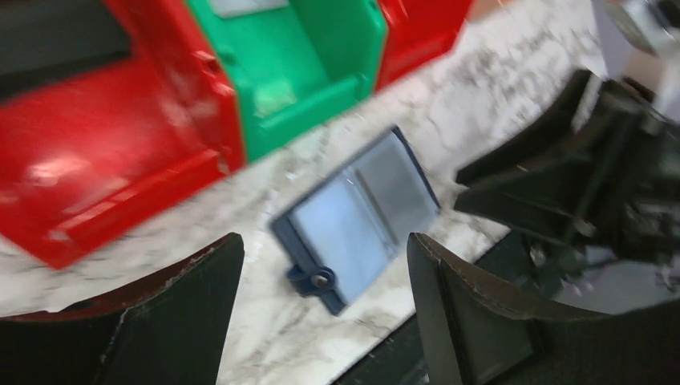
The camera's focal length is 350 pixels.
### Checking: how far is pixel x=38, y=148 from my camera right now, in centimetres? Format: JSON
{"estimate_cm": 19.9}

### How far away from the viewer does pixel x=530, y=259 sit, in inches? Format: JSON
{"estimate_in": 17.7}

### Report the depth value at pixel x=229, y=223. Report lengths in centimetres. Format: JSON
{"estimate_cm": 25.7}

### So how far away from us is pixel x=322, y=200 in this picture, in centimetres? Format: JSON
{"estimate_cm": 28.5}

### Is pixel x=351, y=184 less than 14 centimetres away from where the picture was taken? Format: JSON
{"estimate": false}

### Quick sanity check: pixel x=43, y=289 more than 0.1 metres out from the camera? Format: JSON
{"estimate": true}

